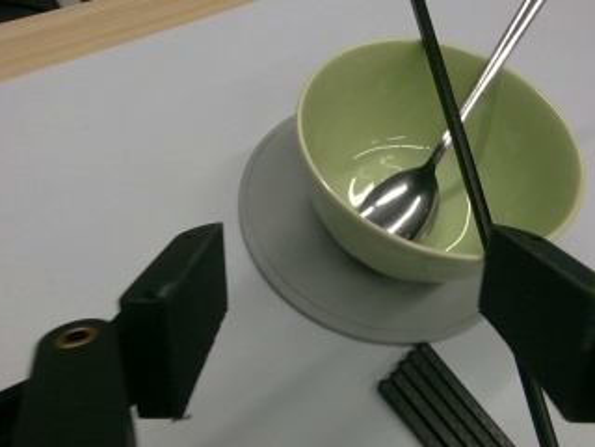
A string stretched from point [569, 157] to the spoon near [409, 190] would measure 6.9 centimeters.
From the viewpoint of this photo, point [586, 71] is 30.8 centimeters away.
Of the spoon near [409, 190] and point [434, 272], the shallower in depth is point [434, 272].
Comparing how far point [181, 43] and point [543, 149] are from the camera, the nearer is point [543, 149].
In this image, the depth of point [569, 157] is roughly 16.7 centimeters.
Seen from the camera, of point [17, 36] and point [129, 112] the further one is point [17, 36].
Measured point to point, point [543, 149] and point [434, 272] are 8.6 centimeters apart.
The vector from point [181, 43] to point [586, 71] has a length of 31.5 centimeters.
